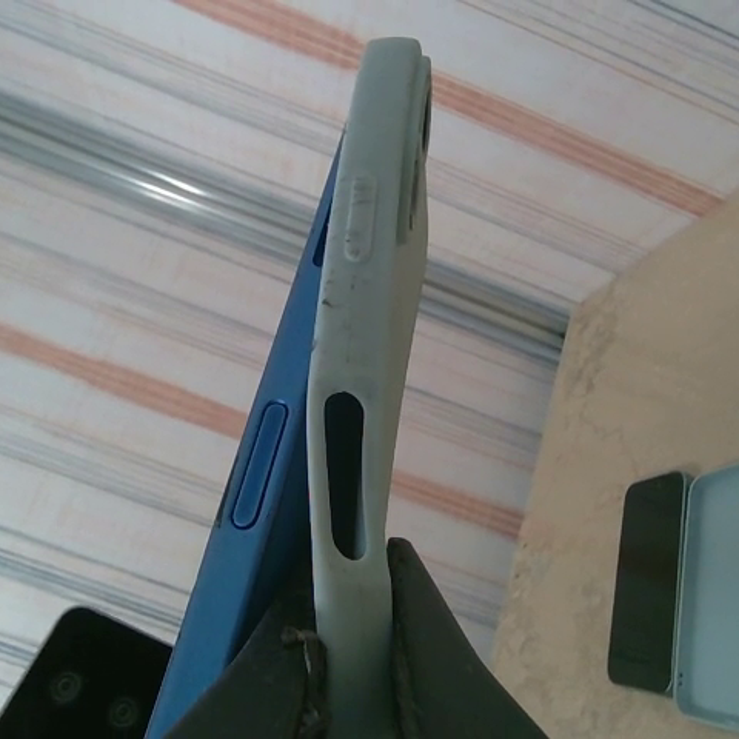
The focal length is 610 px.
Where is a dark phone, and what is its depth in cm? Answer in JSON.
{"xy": [645, 596], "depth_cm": 41.7}
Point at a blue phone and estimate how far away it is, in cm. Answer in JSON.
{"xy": [259, 538], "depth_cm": 8.3}
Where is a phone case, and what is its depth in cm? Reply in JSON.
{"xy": [735, 684], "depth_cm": 32.7}
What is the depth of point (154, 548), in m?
0.669
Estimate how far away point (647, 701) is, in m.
0.390
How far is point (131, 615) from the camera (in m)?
0.648
